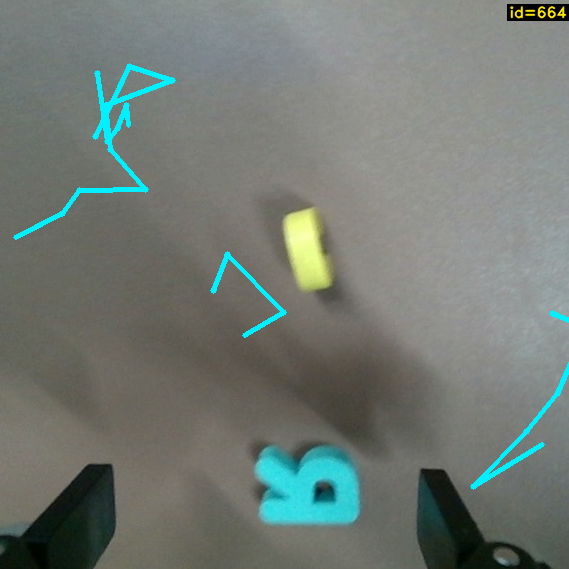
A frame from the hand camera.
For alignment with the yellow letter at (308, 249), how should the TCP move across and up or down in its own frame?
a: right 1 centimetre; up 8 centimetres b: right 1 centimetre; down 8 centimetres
a
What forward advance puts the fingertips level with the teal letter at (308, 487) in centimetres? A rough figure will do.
1 centimetre.
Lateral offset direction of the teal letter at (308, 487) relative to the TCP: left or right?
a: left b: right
b
